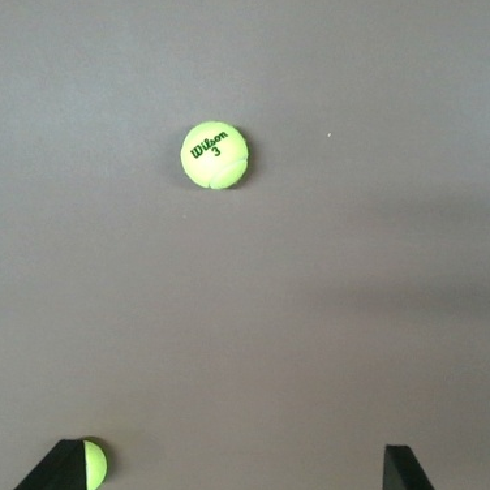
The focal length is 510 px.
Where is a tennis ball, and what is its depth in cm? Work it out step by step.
Pixel: (215, 151)
Endpoints: (181, 155), (248, 155)
Span in the image = 248 - 181 = 67 px
Actual span ~ 6.6 cm
Distance from the camera = focal length * actual span / span in the image = 510 * 6.6 / 67 = 50.2 cm
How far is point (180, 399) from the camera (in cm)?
63.0
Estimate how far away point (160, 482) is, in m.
0.661
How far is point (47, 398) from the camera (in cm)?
63.8
